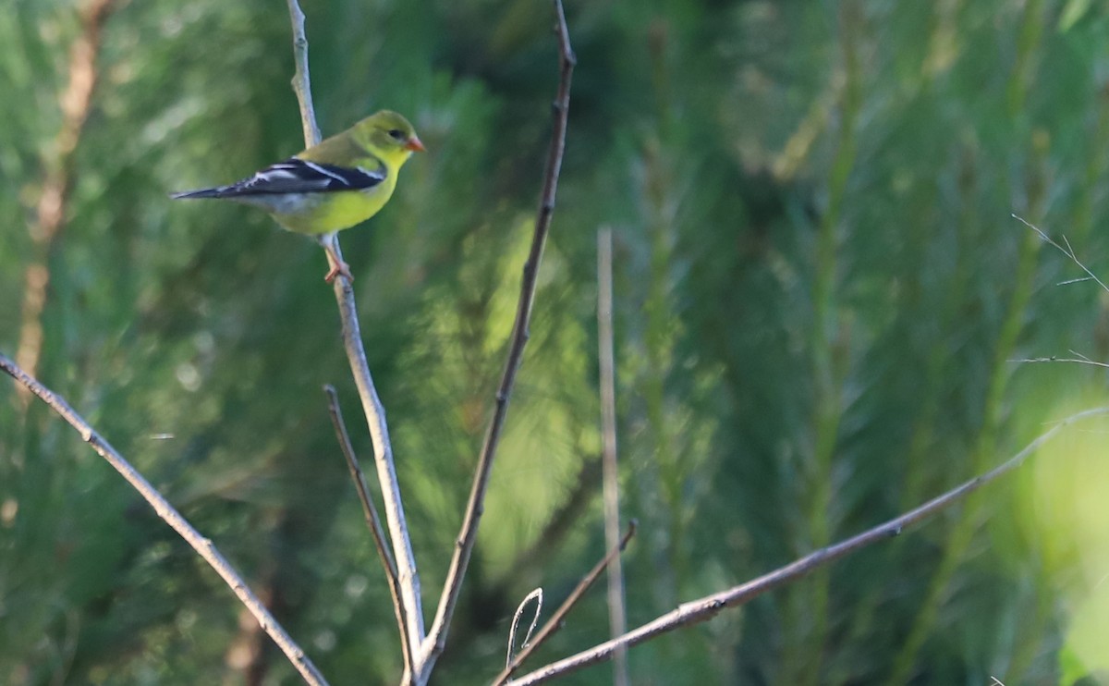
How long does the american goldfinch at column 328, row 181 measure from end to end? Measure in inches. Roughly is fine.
5 in
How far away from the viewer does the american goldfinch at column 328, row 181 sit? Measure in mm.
866 mm
